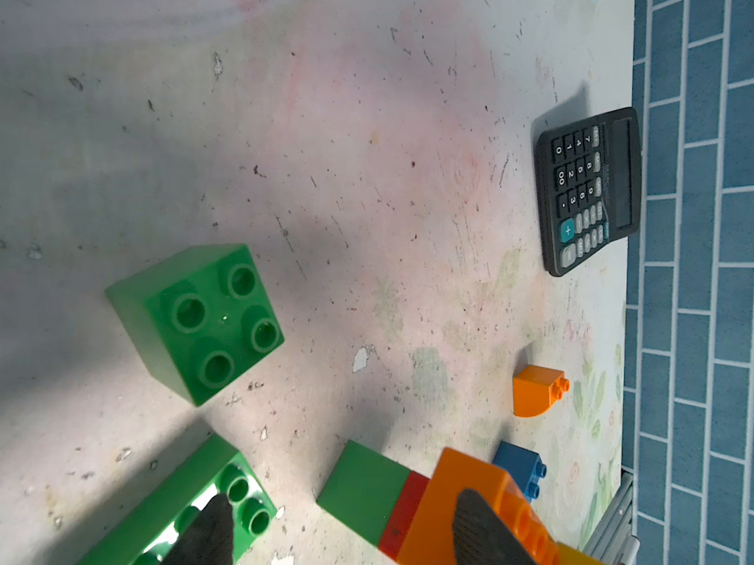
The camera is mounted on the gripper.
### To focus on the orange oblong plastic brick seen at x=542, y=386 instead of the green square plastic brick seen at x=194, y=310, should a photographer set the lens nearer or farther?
farther

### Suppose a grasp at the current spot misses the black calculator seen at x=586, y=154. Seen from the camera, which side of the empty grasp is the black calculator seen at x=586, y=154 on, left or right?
right

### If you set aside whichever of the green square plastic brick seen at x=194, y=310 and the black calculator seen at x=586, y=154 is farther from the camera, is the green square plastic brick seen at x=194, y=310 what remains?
yes

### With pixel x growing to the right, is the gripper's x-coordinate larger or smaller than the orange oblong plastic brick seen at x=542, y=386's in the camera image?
smaller

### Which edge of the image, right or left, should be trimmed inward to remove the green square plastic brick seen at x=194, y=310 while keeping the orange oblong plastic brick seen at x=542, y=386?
left

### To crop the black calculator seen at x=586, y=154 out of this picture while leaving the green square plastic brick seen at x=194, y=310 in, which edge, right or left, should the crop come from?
right

